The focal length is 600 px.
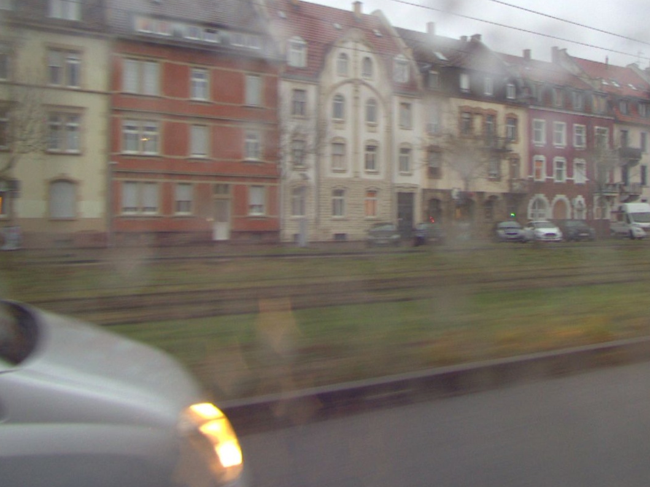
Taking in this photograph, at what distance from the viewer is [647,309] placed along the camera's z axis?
824 centimetres

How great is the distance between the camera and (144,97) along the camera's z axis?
35.9 meters

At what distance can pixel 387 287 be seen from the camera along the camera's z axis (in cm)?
1201

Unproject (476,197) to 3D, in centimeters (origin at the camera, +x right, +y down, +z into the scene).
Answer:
(1250, -371, 4953)

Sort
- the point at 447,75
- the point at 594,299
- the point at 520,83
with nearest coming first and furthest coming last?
the point at 594,299, the point at 447,75, the point at 520,83

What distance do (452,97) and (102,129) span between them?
27.1 meters

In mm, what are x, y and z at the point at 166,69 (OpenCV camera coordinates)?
(-9717, -10248, 36445)

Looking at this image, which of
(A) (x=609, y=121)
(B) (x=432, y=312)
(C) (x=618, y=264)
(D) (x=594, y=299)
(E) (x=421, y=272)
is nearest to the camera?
(B) (x=432, y=312)

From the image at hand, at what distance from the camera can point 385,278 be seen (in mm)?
13573

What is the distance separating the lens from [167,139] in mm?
36852

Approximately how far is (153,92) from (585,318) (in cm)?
3339

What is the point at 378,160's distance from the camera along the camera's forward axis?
4466 cm

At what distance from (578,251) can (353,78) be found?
2541cm

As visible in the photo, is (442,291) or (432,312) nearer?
(432,312)

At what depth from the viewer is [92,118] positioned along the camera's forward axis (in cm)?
3463

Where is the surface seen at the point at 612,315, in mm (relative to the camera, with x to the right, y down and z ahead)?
(3664, 875, 7730)

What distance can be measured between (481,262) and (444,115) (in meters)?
31.9

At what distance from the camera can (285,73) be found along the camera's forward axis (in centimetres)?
4055

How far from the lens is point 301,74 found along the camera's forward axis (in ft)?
135

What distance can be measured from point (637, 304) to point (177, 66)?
33.5m

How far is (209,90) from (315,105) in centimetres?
759

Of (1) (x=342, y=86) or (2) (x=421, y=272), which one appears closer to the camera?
(2) (x=421, y=272)

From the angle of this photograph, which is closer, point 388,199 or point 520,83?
point 388,199
